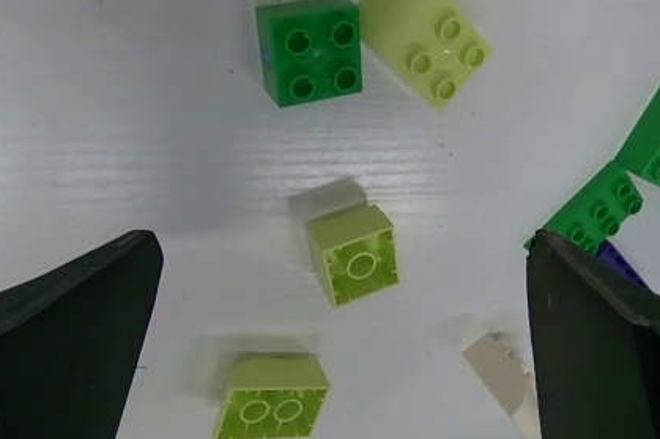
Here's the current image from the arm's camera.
Suppose the robot is aiming for the cream brick at (496, 368) but is positioned above the lime brick at (352, 252) by mistake. To fix this, should it move left or right? -> right
If a detector's box for the cream brick at (496, 368) landed squarely on the lime brick at (352, 252), is the box displaced to the right or left of where it belongs? -> left
